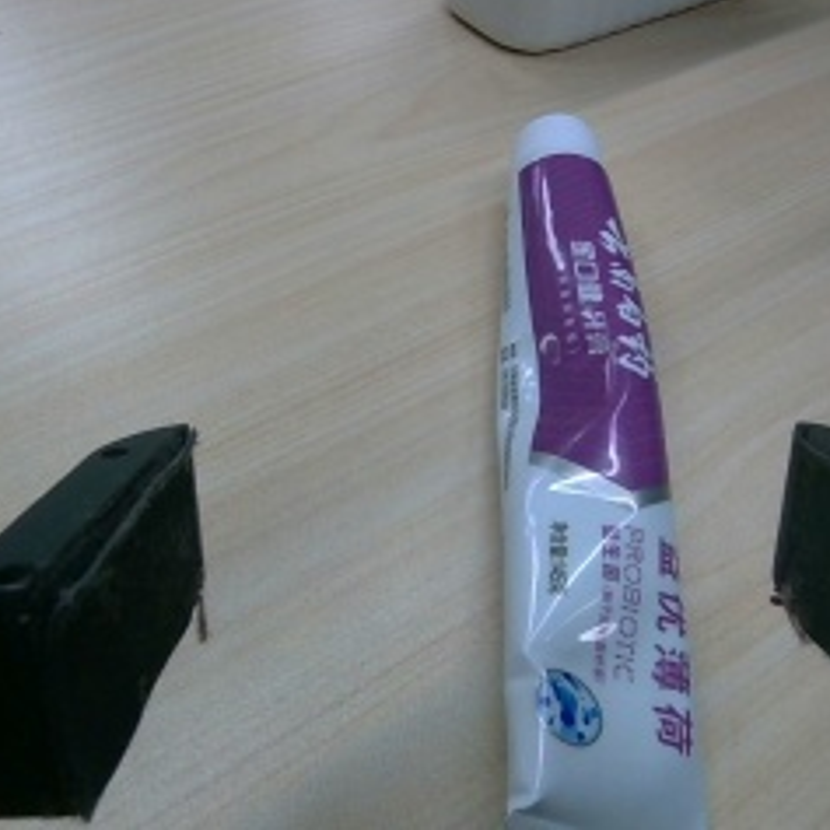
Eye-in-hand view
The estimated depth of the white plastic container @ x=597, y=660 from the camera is 0.13 m.
